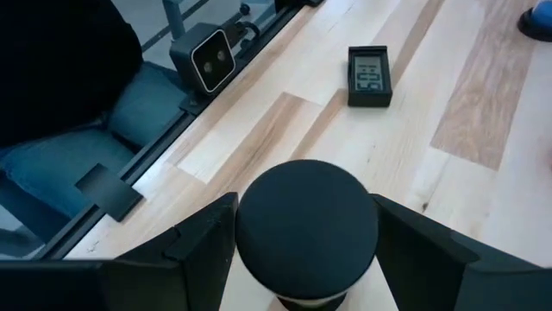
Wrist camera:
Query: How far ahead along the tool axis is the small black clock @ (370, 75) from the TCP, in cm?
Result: 15.6 cm in the pointing direction.
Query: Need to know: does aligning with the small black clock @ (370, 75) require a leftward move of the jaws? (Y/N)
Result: N
